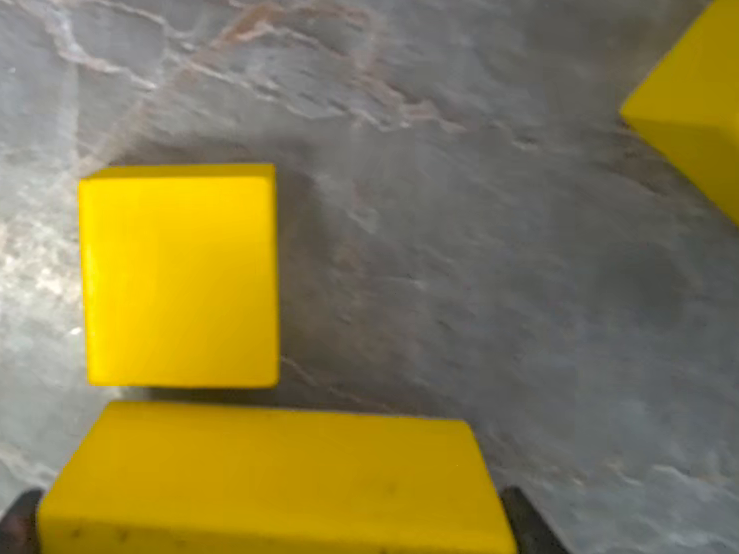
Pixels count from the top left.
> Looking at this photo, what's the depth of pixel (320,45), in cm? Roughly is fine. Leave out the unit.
11
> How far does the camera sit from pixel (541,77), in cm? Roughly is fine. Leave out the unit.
11
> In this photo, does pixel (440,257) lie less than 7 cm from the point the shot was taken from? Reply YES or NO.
NO
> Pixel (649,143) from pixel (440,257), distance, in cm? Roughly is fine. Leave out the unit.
4
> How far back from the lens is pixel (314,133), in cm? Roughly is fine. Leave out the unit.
11
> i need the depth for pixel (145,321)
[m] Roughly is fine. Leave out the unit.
0.10
